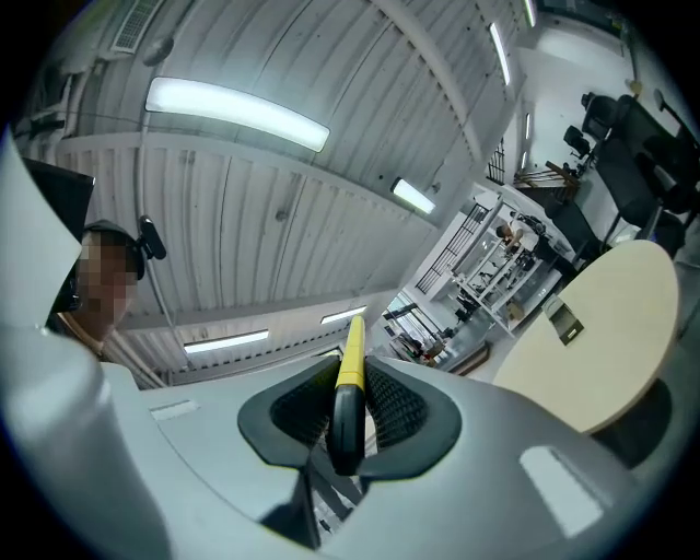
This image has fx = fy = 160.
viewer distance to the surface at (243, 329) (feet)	7.8
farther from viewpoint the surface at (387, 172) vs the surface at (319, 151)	surface at (387, 172)
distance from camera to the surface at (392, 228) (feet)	9.3
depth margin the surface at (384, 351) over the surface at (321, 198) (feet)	8.5
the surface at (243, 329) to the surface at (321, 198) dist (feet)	7.8
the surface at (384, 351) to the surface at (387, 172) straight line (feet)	14.0
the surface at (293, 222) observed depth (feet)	5.7
